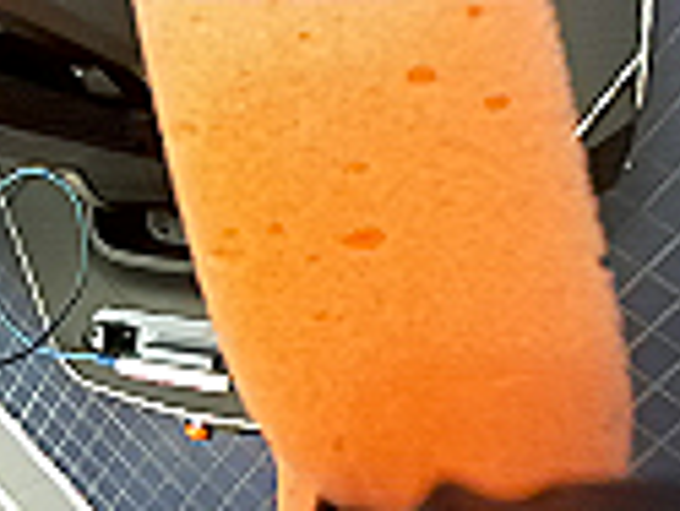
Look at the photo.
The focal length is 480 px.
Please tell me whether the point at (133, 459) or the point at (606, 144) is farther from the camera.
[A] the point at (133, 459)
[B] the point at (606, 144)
[A] the point at (133, 459)
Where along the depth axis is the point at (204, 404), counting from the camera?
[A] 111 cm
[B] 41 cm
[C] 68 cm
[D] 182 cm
[B] 41 cm
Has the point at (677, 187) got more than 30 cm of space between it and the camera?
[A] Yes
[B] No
[A] Yes
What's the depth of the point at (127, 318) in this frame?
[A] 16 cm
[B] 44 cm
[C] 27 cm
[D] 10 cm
[B] 44 cm
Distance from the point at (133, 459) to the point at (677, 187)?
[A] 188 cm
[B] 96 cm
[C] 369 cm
[B] 96 cm
